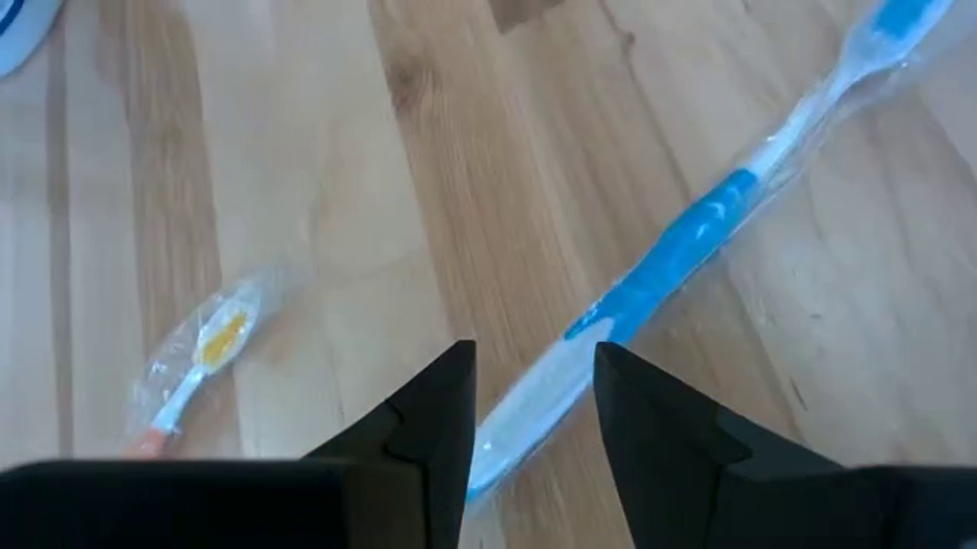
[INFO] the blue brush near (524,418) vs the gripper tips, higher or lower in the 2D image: lower
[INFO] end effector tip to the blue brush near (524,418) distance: 3 centimeters
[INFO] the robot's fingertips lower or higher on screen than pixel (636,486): higher
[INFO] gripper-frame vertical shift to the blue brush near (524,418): 3 centimeters down
